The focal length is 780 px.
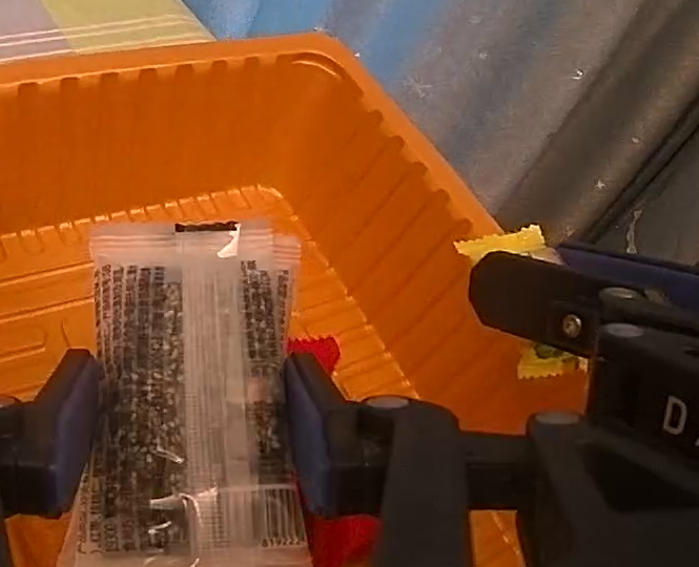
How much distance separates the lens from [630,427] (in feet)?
0.42

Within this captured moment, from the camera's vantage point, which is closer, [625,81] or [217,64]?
[217,64]

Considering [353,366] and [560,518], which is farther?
[353,366]

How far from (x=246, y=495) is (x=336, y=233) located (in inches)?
8.23

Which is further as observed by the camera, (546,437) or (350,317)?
(350,317)

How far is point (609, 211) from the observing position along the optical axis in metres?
1.27

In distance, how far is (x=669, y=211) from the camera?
1136mm

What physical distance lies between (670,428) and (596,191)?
1.20 meters

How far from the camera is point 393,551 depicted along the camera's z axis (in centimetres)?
7.3

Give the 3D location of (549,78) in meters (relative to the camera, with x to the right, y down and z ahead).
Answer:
(0.270, -0.260, 0.990)

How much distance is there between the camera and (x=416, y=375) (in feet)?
1.04

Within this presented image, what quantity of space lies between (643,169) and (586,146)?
0.346 ft

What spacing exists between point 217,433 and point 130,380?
0.063ft

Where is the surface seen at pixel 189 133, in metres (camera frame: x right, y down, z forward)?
(-0.065, -0.061, 0.311)

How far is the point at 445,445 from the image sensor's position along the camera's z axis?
0.316 feet

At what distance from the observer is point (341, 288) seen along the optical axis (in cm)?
33.7

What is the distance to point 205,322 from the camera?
15.2cm

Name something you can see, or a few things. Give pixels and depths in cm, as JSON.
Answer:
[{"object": "orange tray", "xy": [110, 102], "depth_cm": 27.7}]
